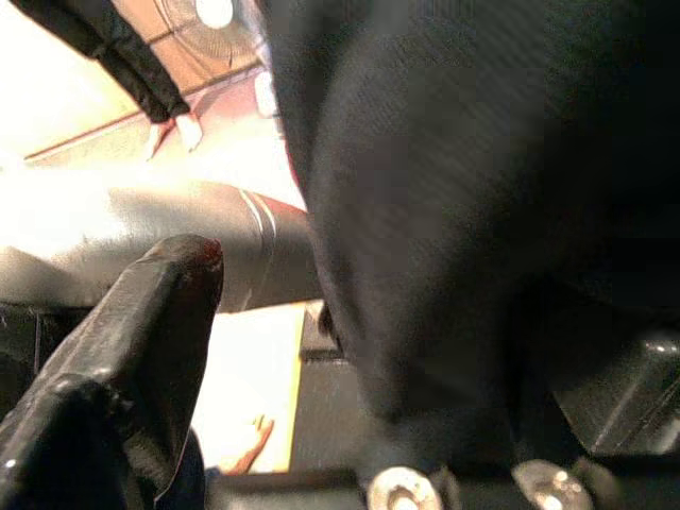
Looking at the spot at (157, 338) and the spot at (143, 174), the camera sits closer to the spot at (157, 338).
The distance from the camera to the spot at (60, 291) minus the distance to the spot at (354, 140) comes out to 140mm.
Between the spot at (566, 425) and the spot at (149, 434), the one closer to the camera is the spot at (149, 434).
